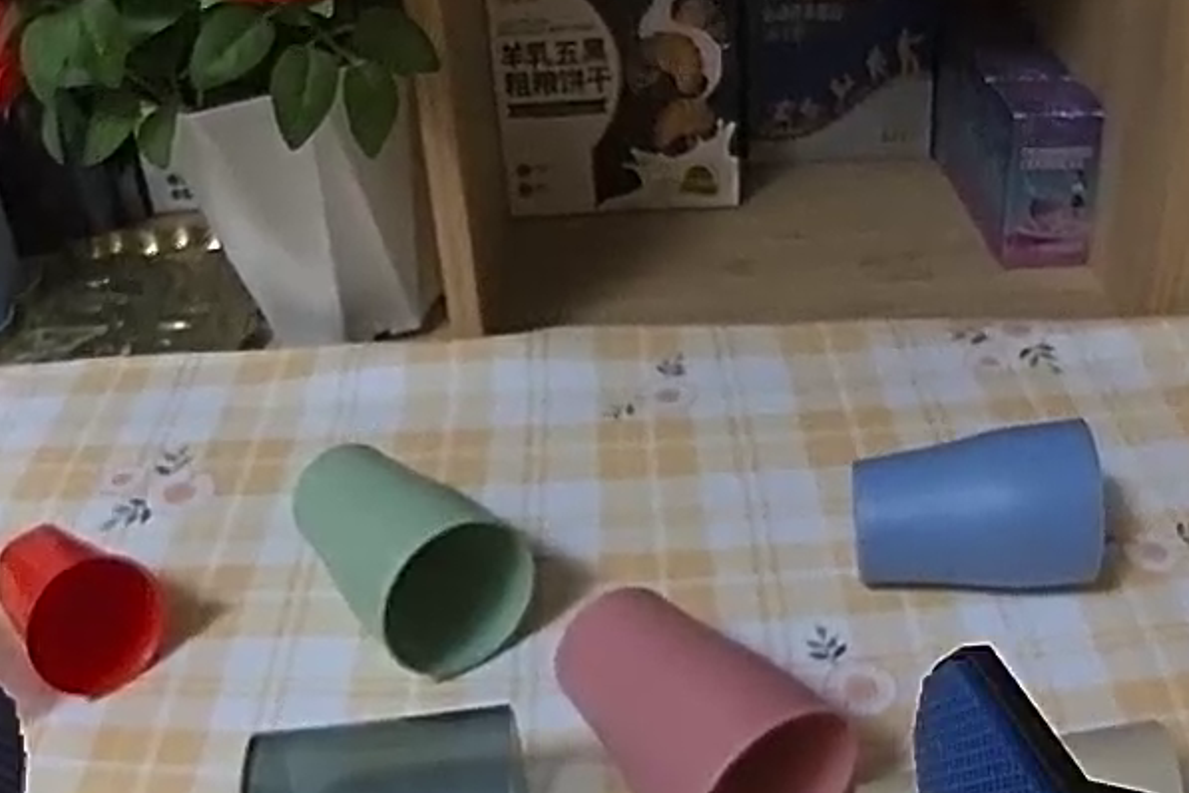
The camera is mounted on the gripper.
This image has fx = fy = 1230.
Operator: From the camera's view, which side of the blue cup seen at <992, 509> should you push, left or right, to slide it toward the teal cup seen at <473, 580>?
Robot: right
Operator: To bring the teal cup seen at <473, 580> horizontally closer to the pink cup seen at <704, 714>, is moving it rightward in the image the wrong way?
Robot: no
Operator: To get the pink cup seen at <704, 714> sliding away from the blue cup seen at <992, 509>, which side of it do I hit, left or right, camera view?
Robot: right
